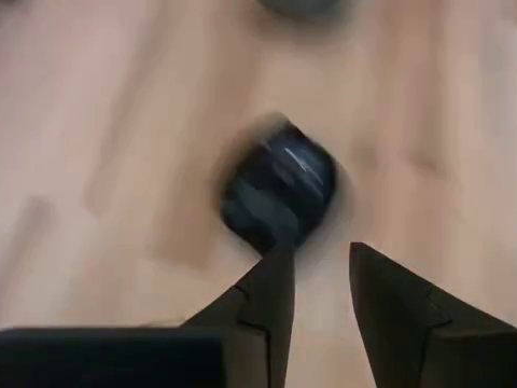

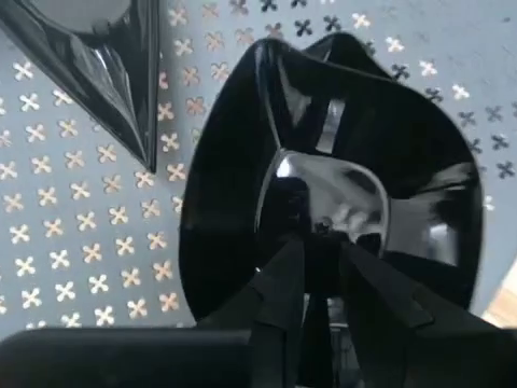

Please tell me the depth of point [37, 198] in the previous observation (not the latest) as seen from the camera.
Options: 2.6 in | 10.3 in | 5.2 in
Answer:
10.3 in
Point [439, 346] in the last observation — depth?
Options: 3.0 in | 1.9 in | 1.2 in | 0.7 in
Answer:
1.9 in
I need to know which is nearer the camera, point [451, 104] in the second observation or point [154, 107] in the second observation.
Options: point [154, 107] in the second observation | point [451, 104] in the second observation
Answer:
point [154, 107] in the second observation
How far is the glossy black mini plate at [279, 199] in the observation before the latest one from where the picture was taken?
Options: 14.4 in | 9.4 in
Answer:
9.4 in
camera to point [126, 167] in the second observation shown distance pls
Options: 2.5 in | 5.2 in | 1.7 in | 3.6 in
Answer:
5.2 in
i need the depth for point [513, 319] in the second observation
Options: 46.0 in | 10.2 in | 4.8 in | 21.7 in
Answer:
10.2 in
